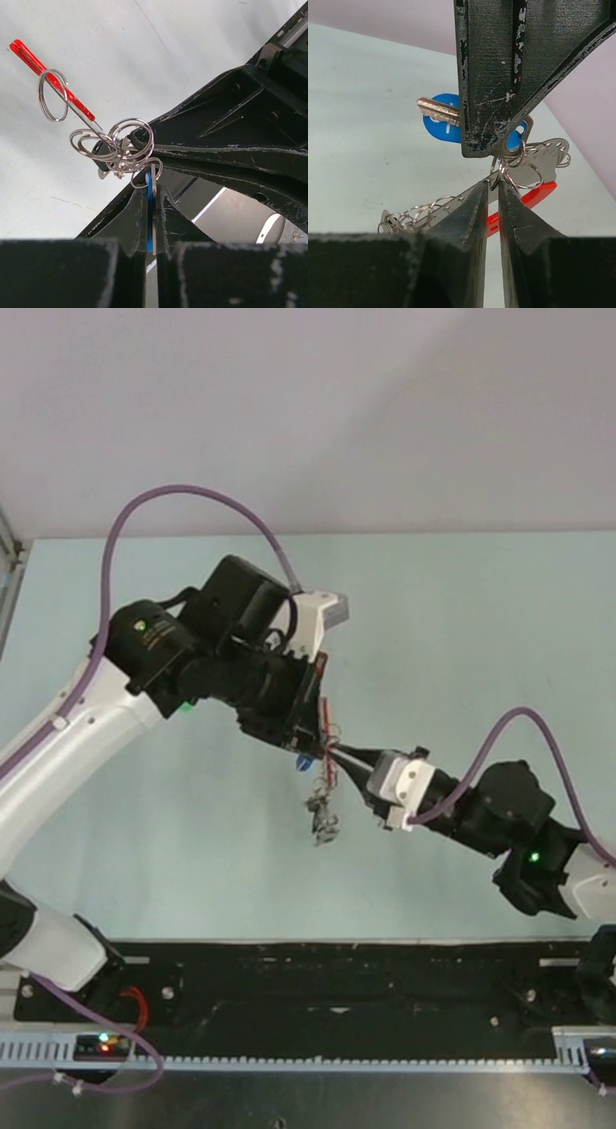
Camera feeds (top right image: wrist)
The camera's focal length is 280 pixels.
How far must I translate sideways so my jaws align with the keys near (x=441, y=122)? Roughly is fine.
left: 2 centimeters
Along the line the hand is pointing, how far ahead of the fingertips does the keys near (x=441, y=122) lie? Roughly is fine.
1 centimeter
